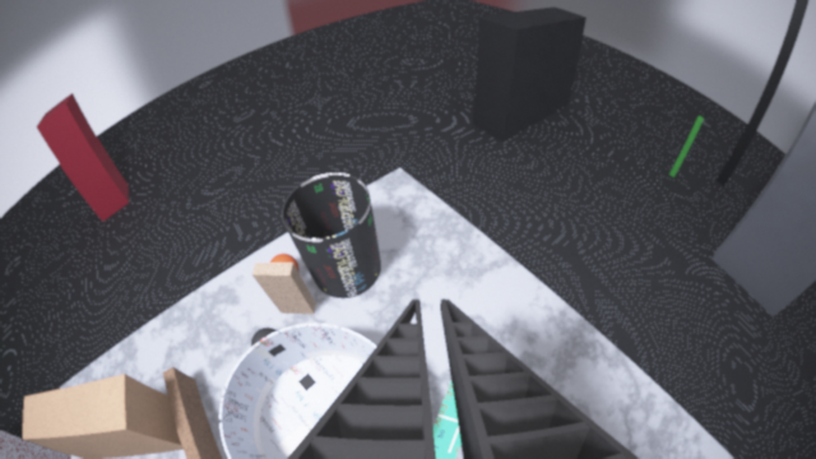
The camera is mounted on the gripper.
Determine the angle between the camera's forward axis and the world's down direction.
40 degrees
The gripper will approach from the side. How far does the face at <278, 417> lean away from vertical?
90 degrees
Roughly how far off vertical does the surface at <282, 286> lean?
0 degrees
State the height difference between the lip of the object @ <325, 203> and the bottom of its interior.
12.2 cm
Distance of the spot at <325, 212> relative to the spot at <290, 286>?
11.7 cm
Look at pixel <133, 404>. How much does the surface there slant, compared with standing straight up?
0 degrees
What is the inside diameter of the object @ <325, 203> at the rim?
9.7 cm
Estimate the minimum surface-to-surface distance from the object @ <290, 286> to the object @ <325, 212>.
1.6 cm
